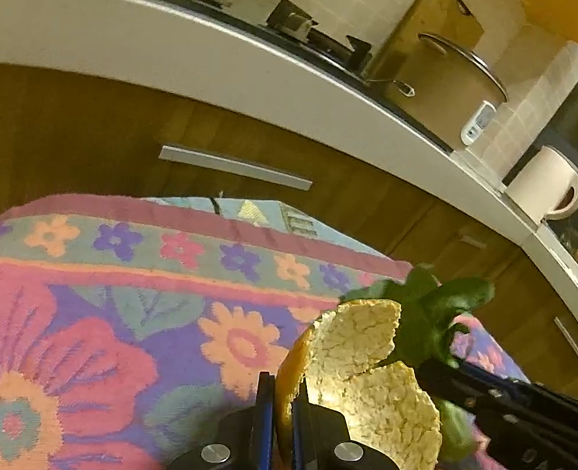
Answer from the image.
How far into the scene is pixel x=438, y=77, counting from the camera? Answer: 72.8 centimeters
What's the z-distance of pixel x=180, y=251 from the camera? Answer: 20.3 centimeters
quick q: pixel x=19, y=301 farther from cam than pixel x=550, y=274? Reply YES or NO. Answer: NO
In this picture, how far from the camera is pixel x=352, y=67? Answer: 52.4 centimeters
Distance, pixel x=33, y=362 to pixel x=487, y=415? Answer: 19.3 centimeters
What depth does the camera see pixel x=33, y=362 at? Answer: 10.9 centimeters
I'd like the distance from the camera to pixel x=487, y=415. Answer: 12.7 centimeters
